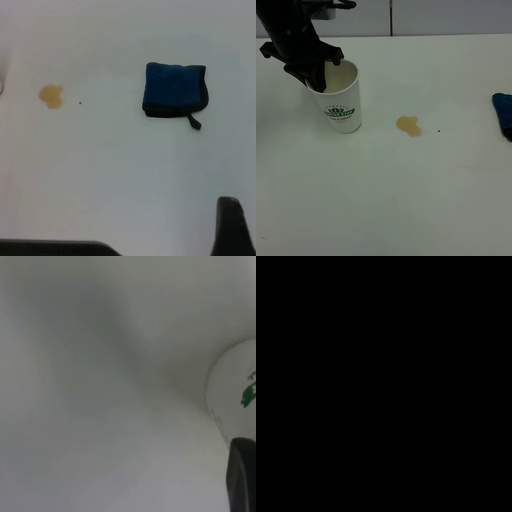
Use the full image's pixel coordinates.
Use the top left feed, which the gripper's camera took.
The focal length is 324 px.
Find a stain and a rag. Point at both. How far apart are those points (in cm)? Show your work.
Stain: pixel (51, 96), depth ≈ 59.8 cm
Rag: pixel (173, 88), depth ≈ 58.6 cm
Gap in the image plane ≈ 22.4 cm
Depth gap = 59.8 - 58.6 = 1.2 cm
Straight-line distance = √(gap in the image plane² + depth gap²) = √(22.4² + 1.2²) = 22.4 cm
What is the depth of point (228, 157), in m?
0.527
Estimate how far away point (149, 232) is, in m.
0.464
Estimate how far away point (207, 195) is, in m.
0.493
